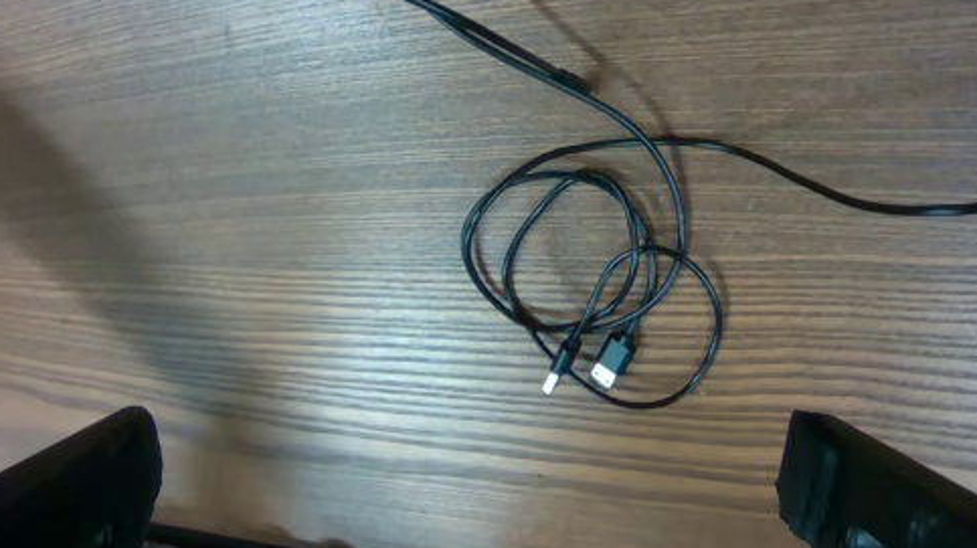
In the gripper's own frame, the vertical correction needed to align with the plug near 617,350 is 0.128 m down.
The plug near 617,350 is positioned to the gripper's right.
